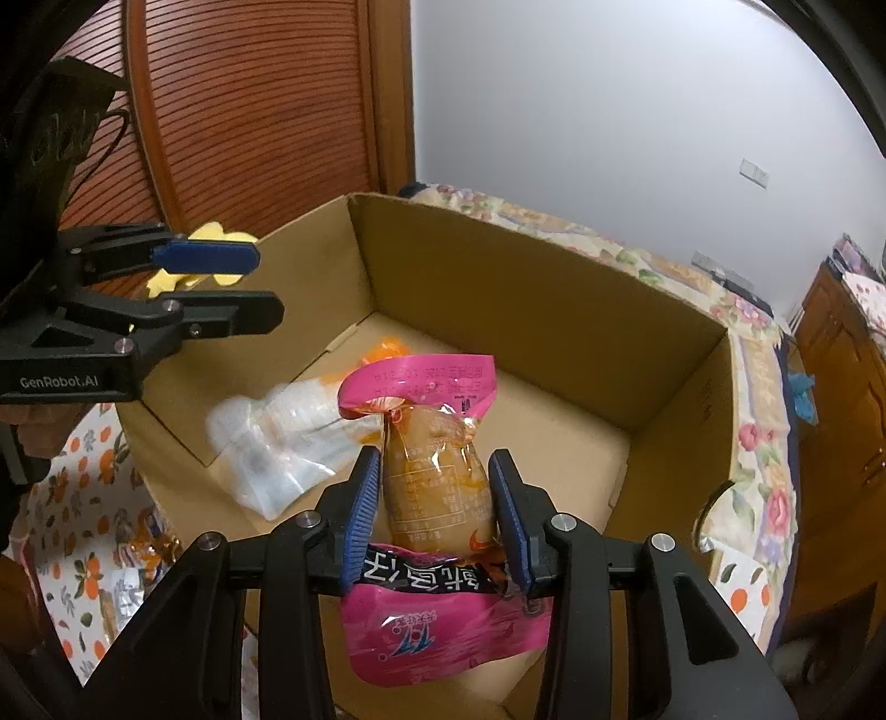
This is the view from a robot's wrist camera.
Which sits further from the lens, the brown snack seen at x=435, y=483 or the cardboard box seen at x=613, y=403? The cardboard box
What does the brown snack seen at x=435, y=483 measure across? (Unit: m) ~0.033 m
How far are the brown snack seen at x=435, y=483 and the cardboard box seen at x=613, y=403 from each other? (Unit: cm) ~19.2 cm
